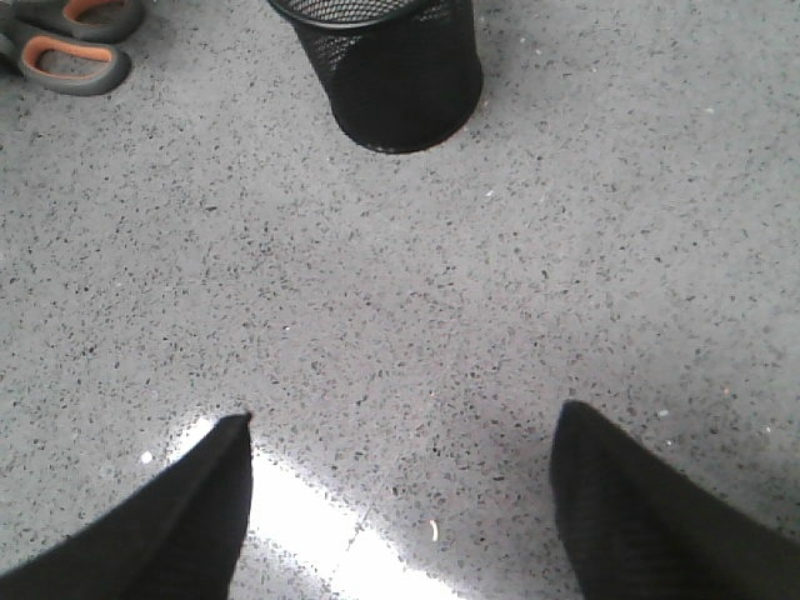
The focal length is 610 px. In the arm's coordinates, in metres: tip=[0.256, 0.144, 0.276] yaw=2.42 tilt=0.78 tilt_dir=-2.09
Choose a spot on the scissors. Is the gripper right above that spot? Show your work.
Scissors: pixel (23, 43)
Spot straight below the gripper: (481, 504)
Offset right in the picture ≈ -0.258 m
Offset up in the picture ≈ 0.278 m
Picture right, in the arm's axes = (cos(yaw), sin(yaw)) = (cos(2.42), sin(2.42)) = (-0.751, 0.661)
Picture up, in the arm's axes = (-sin(yaw), cos(yaw)) = (-0.661, -0.751)
Move = offset right · picture right + offset up · picture up = -0.258 · (-0.751, 0.661) + 0.278 · (-0.661, -0.751) = (0.010, -0.379) m
New position = tip + move = (0.256, 0.144) + (0.010, -0.379) = (0.266, -0.235) m
Distance to move = √(0.010² + (-0.379)²) = 0.379 m
Lined up (within 0.02 m)? 0.379 ≥ 0.02, so no
